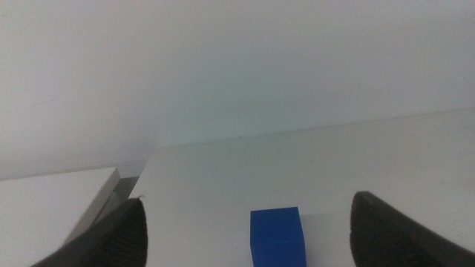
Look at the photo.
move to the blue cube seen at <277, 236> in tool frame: right: 0.03 m, then down: 0.14 m, then forward: 0.16 m
